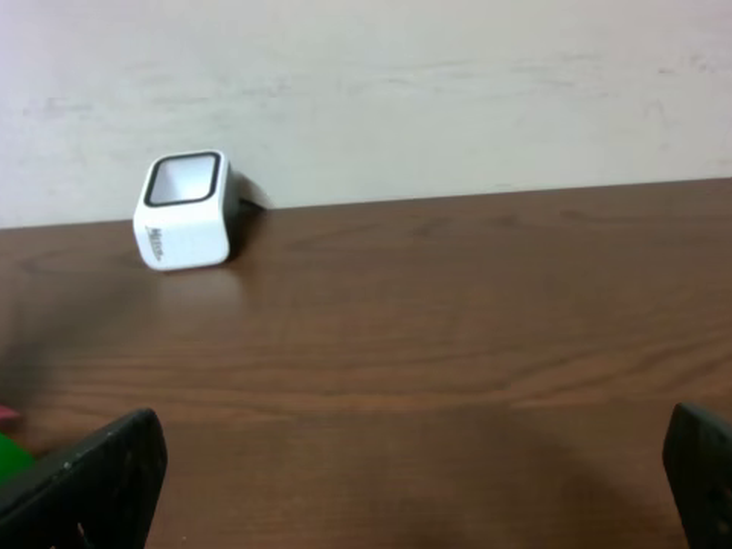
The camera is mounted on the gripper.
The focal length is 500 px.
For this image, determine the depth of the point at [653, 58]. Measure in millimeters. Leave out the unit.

490

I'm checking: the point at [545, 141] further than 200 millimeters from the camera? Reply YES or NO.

YES

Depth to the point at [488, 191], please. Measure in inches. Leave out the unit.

23

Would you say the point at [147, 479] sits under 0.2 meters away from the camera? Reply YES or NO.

YES

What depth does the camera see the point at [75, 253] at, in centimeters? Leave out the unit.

59

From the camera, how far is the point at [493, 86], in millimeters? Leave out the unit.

521

